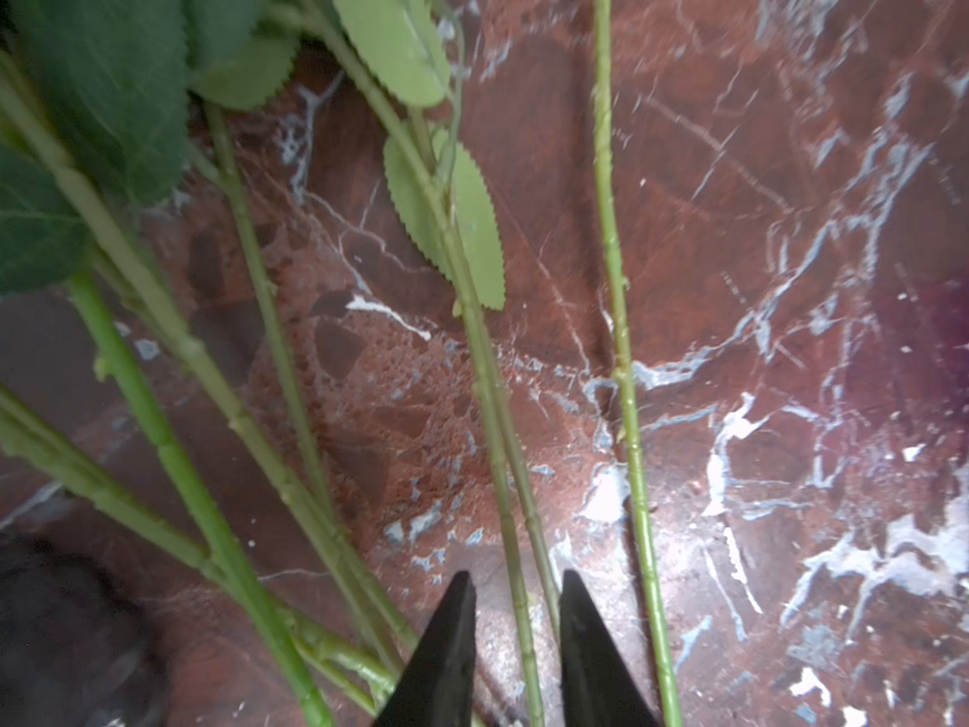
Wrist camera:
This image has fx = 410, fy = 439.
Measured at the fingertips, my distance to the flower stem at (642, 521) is 2 in.
